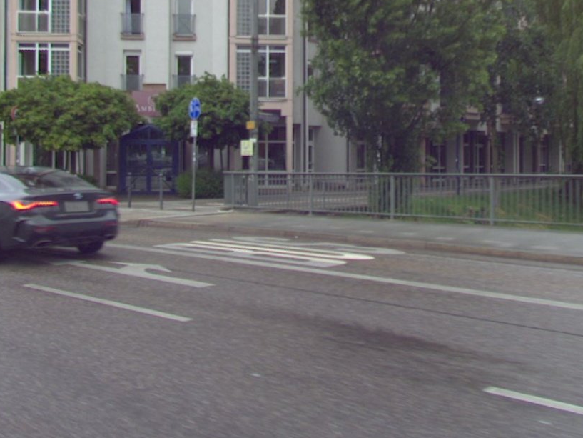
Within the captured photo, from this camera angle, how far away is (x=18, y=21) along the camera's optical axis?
30.6 m

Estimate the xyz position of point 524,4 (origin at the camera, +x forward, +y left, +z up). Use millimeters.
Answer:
(30294, -10293, 9106)

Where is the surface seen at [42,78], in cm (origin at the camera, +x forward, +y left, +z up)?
(3088, 1085, 596)

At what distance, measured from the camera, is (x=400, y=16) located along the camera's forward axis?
19.6m

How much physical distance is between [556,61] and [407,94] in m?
9.63

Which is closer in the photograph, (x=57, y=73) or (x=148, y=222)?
(x=148, y=222)

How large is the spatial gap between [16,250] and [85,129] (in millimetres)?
17900

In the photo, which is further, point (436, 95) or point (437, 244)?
point (436, 95)

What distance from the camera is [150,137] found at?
3444 centimetres

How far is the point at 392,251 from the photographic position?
11.7 metres

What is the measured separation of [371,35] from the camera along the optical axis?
2026cm

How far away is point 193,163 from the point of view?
32984 mm

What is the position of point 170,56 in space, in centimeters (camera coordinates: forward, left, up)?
(3250, 557, 730)

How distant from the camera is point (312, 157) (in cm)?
3718

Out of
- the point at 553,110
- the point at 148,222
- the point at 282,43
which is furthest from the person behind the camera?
the point at 282,43

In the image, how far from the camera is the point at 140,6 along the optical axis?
1270 inches

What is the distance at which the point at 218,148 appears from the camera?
27.8 meters

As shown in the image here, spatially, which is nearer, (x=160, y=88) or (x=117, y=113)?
(x=117, y=113)

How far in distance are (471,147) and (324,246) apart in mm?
34889

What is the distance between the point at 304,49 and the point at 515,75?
34.7 ft

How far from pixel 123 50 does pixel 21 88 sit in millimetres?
6126

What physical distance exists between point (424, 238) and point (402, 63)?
9518 millimetres

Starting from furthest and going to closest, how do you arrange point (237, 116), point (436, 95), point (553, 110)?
point (553, 110) → point (237, 116) → point (436, 95)
